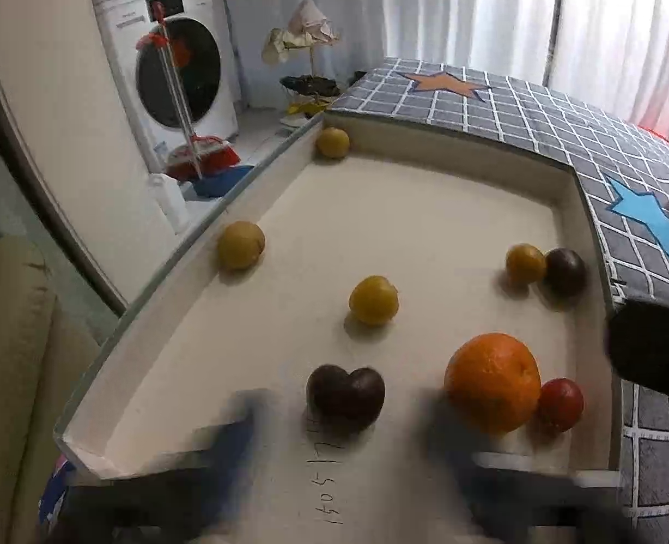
<question>The spot at column 467, row 124 further away than the spot at column 309, row 185?</question>
<answer>Yes</answer>
<question>Distance of the spot at column 301, row 418 from camera < 30cm?</question>
<answer>Yes</answer>
<question>What's the distance to the spot at column 503, row 337 from the camera position? Use cm. Leave out the unit.</question>
<answer>11.2</answer>
<question>how far the spot at column 309, row 185 from the spot at column 246, row 122
Use cm. Leave out the unit.</question>
<answer>174.5</answer>
<question>Check whether the distance from the camera to the spot at column 246, row 122 exceeds 300cm.</question>
<answer>No</answer>
